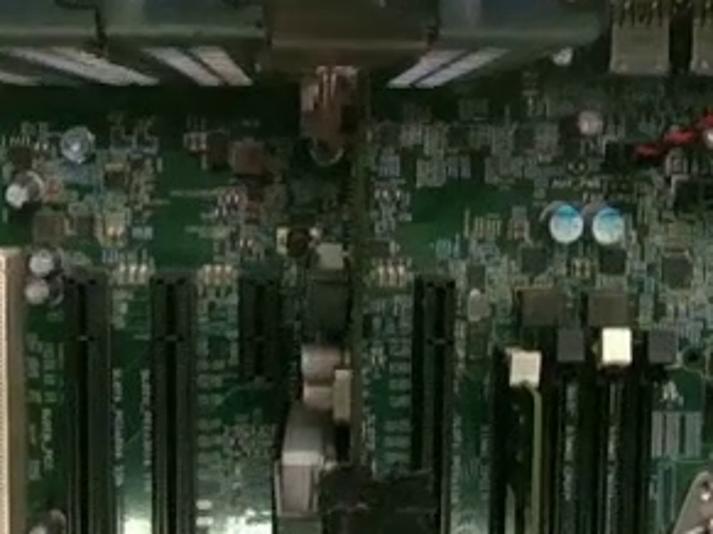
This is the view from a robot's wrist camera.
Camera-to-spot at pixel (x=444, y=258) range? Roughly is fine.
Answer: About 9 inches
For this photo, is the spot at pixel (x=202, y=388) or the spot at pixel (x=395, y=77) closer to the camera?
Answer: The spot at pixel (x=395, y=77)
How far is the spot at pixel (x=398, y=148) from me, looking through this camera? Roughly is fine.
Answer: About 9 inches
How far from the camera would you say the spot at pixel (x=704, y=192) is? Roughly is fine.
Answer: About 9 inches
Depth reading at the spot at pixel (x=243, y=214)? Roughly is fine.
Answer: About 9 inches
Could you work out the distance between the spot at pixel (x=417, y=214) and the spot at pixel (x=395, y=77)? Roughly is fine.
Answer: About 2 inches
